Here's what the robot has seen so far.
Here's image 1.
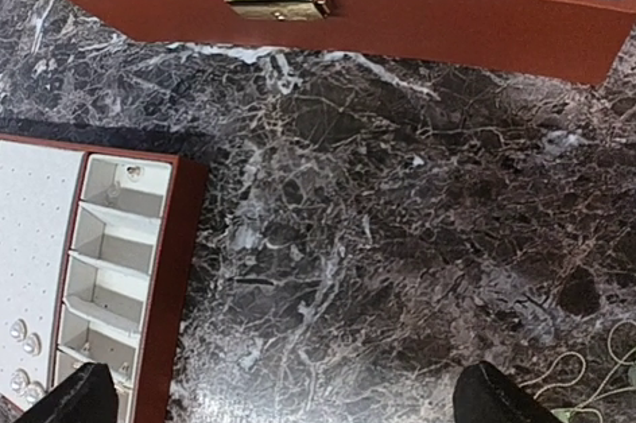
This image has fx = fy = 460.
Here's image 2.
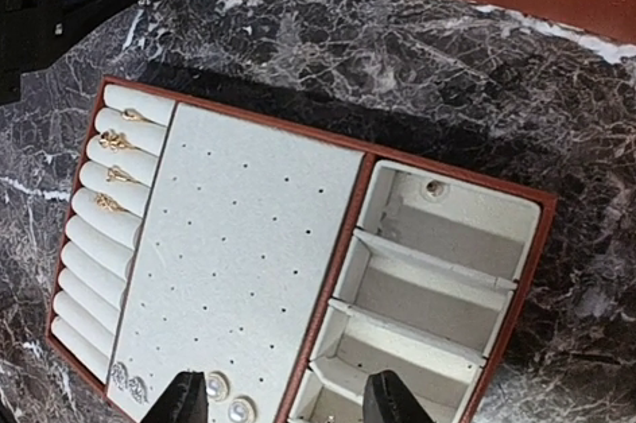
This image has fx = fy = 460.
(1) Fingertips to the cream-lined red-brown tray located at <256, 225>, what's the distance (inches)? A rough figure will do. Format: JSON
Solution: {"answer_in": 3}
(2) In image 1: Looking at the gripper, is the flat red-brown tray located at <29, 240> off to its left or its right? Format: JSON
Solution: {"answer": "left"}
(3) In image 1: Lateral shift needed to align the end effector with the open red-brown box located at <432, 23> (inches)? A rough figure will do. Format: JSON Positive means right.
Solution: {"right_in": 2}
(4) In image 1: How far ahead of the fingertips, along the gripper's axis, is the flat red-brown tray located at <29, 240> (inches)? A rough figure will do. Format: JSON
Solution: {"answer_in": 5}
